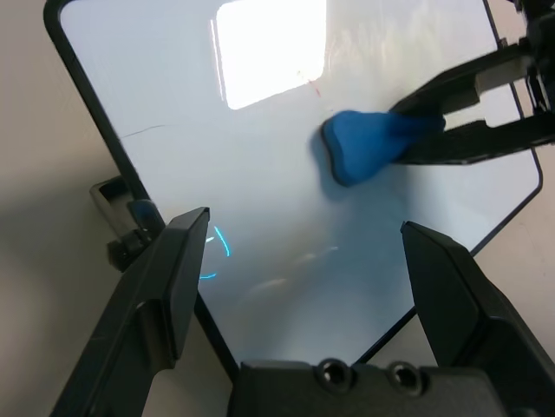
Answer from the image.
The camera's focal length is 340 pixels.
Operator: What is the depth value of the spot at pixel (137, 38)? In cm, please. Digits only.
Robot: 14.1
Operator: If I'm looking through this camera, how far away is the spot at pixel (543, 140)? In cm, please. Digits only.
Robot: 15.3
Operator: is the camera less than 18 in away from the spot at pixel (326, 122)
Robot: yes
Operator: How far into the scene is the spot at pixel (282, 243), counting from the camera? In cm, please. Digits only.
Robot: 17.5
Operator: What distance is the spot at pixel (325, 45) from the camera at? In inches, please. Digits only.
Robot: 7.7
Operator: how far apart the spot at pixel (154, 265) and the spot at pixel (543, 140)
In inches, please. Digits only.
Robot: 6.7
